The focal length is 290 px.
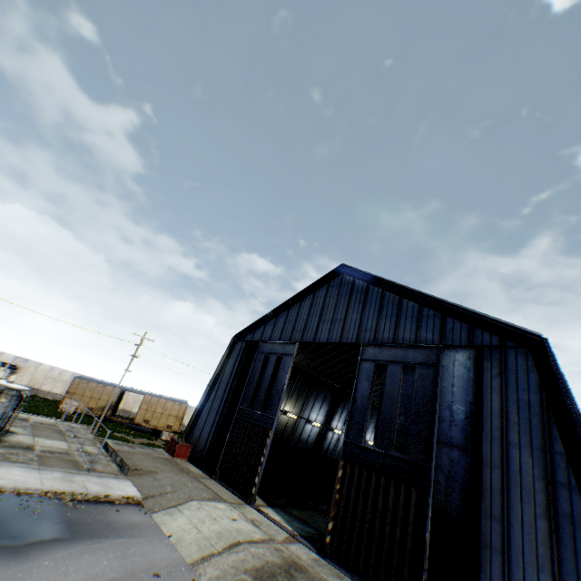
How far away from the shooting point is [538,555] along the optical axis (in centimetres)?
942

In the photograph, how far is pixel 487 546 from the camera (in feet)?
33.8

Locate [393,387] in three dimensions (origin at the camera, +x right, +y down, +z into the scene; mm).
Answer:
(5401, 5068, 15227)

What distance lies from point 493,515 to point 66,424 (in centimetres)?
3104

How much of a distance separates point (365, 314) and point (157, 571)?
15.4 m

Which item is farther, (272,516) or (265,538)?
(272,516)

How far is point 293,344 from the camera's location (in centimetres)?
2216

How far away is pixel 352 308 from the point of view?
2006 centimetres

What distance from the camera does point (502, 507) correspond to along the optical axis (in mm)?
10516

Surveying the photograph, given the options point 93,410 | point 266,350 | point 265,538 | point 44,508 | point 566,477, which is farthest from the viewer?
point 93,410

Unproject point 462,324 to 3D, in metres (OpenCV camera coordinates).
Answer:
(8.61, 1.70, 14.54)

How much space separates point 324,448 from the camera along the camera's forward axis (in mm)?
37750

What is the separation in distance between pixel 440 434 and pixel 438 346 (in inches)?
160

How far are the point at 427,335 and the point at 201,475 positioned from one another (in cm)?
1828

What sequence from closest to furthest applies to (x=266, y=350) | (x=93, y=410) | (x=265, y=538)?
(x=265, y=538), (x=266, y=350), (x=93, y=410)

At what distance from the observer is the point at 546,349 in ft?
37.8

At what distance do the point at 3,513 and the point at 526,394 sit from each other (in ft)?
66.0

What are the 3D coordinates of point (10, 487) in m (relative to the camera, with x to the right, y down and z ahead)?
(-11.60, 8.18, 12.03)

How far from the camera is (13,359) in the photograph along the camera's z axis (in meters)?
33.3

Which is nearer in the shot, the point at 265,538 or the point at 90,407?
the point at 265,538

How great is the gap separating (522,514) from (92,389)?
38159 millimetres

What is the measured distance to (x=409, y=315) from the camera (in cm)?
1678

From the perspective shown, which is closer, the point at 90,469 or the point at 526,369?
the point at 526,369
